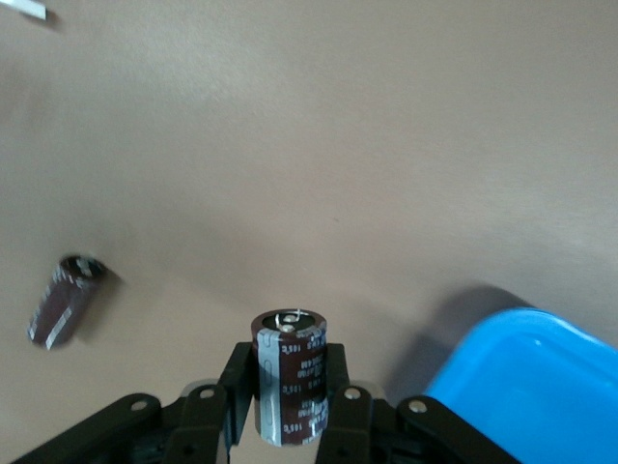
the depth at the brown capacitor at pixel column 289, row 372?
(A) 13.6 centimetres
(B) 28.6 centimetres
A
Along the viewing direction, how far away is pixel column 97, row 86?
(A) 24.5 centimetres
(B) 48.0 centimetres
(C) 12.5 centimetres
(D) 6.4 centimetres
A
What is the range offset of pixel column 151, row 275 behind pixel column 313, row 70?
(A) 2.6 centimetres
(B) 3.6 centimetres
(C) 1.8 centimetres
B
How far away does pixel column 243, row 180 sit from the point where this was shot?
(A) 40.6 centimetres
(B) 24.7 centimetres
B
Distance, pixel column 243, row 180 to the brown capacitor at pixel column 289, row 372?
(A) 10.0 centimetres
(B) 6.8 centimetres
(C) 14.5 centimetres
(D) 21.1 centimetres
C
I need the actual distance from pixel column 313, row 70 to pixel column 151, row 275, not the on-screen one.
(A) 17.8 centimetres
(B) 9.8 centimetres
A
